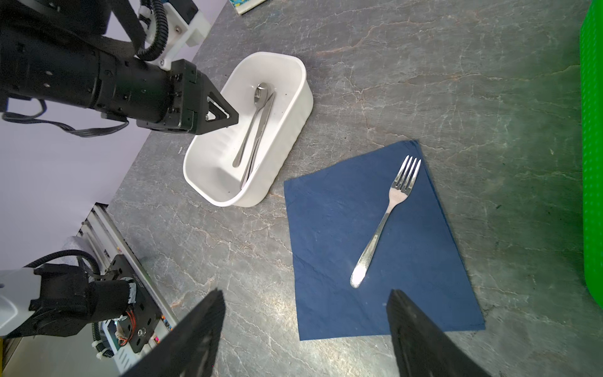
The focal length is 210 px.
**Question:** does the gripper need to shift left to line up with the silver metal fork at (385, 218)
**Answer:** no

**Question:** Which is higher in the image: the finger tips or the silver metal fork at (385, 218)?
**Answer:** In the image, the silver metal fork at (385, 218) appears higher than the finger tips.

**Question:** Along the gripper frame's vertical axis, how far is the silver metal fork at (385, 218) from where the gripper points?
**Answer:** You'd move 7.2 centimeters down.

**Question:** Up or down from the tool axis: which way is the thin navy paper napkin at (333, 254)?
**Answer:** Move down.

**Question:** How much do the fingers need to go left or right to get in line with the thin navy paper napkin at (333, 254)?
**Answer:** Maybe 4.1 centimeters right.

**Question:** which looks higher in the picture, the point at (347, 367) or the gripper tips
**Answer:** The gripper tips are higher in the picture.

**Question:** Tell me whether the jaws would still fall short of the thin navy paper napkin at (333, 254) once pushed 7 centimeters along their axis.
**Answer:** yes

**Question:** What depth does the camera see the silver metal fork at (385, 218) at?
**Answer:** Roughly 26.6 centimeters from the viewpoint.

